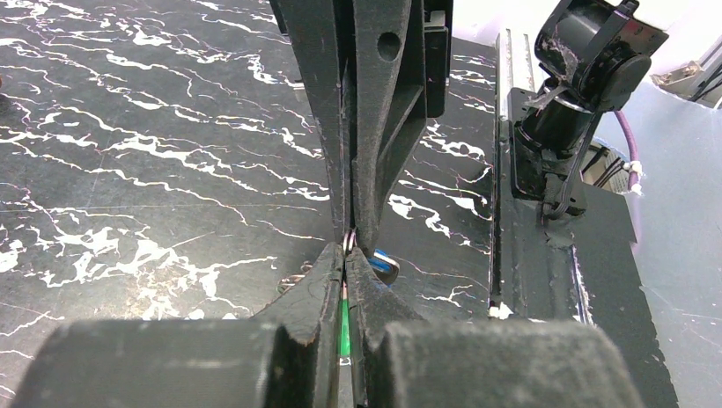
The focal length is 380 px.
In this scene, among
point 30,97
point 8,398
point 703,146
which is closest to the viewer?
point 8,398

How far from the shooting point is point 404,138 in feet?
0.595

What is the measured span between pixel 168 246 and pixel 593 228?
35.7cm

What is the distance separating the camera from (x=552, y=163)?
0.389m

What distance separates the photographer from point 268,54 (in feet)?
1.501

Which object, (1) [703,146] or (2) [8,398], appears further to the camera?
(1) [703,146]

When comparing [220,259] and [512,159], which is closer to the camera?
[220,259]

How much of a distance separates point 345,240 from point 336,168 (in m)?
0.028

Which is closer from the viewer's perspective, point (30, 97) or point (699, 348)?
point (699, 348)

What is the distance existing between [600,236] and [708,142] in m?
0.300

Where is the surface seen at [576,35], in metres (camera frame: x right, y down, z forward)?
(0.180, -0.141, 0.322)

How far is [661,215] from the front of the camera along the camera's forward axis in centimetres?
38.1

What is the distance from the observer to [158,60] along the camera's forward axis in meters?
0.412

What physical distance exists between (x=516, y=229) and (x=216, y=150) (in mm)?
273

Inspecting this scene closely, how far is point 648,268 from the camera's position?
1.079 ft

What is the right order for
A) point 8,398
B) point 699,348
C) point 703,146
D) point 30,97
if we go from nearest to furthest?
point 8,398 < point 699,348 < point 30,97 < point 703,146

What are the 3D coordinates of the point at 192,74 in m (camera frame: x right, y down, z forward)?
(-0.182, -0.140, 0.404)

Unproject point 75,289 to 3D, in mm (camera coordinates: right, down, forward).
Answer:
(-179, 54, 230)

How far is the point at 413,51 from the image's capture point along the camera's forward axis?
155 mm

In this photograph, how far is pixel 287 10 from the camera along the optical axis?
132 millimetres

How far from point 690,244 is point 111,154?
0.524 metres

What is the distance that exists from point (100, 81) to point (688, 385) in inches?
21.79

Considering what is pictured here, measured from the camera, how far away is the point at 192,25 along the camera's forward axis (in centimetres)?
47.4
